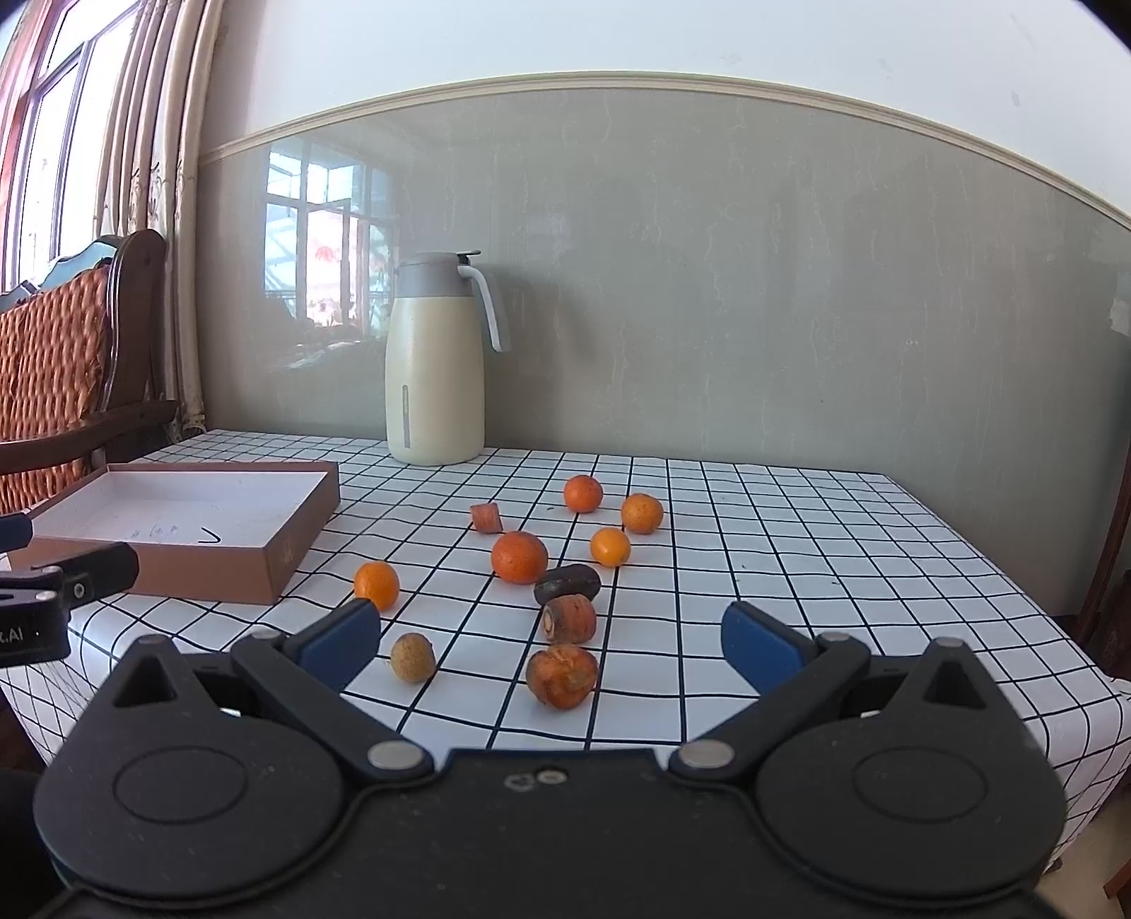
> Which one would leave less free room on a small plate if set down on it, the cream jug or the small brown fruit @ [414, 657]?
the cream jug
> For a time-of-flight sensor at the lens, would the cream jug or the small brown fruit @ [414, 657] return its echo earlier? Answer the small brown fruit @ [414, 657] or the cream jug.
the small brown fruit
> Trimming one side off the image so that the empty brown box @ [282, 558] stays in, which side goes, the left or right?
right
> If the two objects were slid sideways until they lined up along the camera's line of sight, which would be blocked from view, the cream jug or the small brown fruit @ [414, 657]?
the cream jug
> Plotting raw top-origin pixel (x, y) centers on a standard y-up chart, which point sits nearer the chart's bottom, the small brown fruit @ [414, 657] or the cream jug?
the cream jug
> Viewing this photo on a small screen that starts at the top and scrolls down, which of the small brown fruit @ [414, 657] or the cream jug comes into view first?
the cream jug
